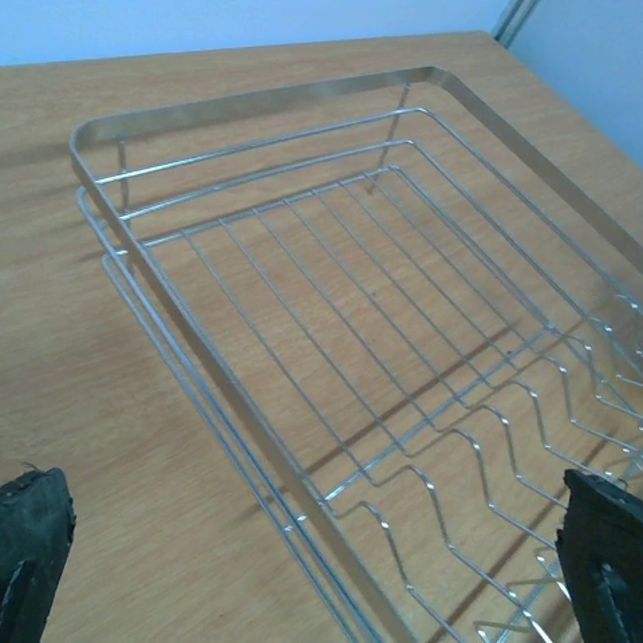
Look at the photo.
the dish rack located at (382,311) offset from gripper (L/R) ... 5.1 centimeters to the right
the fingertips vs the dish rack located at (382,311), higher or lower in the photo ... lower
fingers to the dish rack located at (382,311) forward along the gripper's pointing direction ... 29.2 centimeters
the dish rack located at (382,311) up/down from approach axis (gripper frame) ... 9.9 centimeters down
